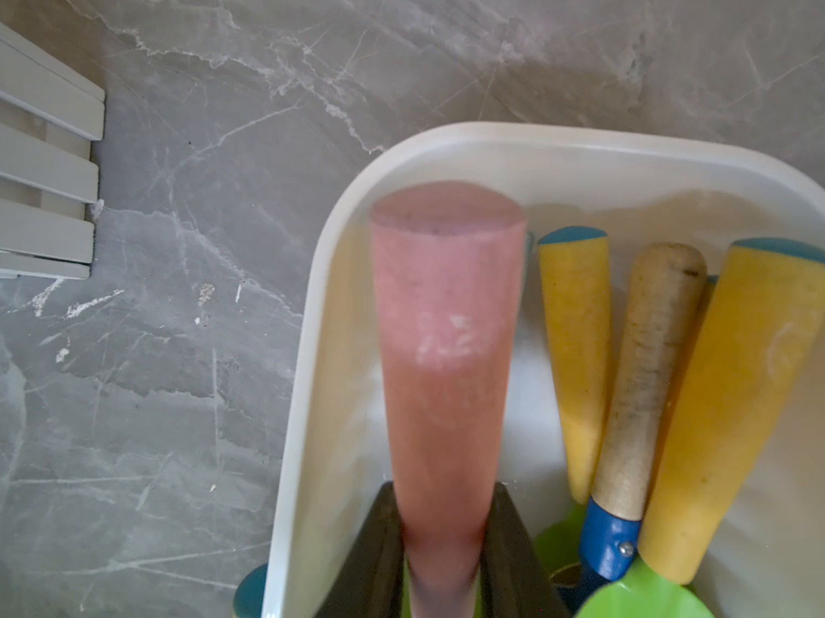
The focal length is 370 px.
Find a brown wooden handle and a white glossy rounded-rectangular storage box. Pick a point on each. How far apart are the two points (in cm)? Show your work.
Brown wooden handle: pixel (667, 280), depth: about 12.2 cm
White glossy rounded-rectangular storage box: pixel (798, 559), depth: about 11.0 cm
Offset in the image plane: about 8.5 cm
Depth offset = 12.2 - 11.0 = 1.2 cm
Distance = sqrt(offset in the image plane^2 + depth offset^2) = sqrt(8.5^2 + 1.2^2) = 8.6 cm
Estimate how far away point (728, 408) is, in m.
0.104
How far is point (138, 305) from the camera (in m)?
0.180
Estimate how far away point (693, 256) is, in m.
0.120
